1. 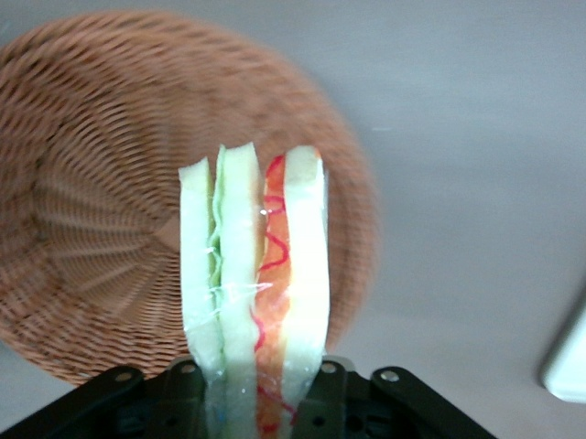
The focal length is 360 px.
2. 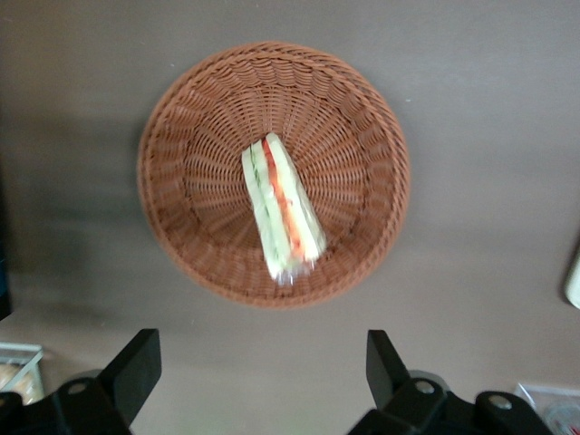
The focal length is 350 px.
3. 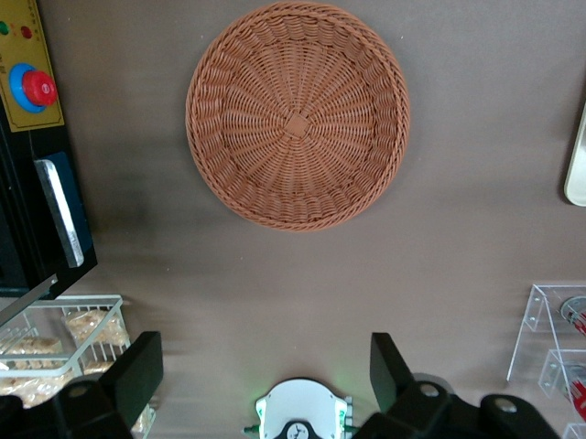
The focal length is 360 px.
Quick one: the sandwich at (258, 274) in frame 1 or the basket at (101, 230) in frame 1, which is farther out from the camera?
It's the basket.
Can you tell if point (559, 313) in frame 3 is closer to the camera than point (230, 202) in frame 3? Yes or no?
no
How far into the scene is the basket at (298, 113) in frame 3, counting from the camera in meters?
Approximately 0.50 metres.
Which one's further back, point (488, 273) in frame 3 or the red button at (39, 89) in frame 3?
It would be point (488, 273) in frame 3.
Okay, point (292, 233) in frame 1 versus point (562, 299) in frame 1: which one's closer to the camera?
Looks like point (292, 233) in frame 1.
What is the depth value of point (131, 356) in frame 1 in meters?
The camera is 0.31 metres from point (131, 356) in frame 1.
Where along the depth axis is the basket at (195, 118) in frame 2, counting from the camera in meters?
Depth: 0.39 metres.
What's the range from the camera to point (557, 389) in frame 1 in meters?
About 0.39 metres.
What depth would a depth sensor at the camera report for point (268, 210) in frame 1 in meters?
I'd say 0.12 metres.
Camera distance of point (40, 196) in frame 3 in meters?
The camera is 0.46 metres from point (40, 196) in frame 3.
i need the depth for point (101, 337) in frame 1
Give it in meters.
About 0.30 metres from the camera.
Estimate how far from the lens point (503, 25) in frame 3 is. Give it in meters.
The depth is 0.45 metres.
